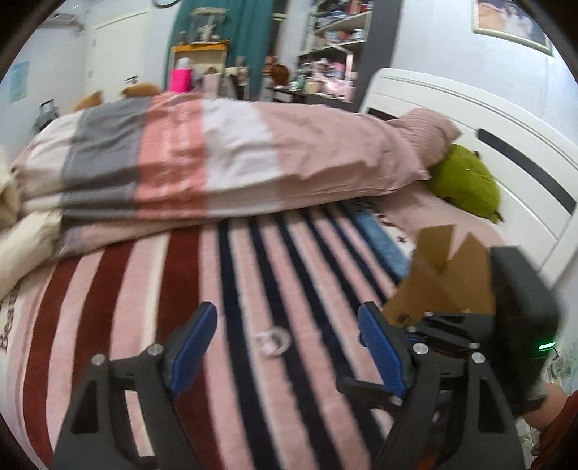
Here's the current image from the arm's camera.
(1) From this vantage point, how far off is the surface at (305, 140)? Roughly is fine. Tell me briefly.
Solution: Close to 0.50 meters.
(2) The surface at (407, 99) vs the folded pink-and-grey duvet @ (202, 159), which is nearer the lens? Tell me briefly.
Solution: The folded pink-and-grey duvet @ (202, 159) is the nearer one.
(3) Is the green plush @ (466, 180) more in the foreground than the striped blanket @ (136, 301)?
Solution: Nope.
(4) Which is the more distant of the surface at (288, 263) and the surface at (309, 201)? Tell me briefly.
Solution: That would be the surface at (309, 201).
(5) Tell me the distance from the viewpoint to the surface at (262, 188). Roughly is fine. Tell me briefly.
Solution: The depth is 0.47 meters.
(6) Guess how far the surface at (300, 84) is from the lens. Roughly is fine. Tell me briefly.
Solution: Maybe 1.37 meters.
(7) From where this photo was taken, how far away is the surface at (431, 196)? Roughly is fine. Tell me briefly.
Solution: Maybe 0.64 meters.
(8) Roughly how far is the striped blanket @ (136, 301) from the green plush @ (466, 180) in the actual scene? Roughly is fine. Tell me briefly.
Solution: That's roughly 0.92 meters.
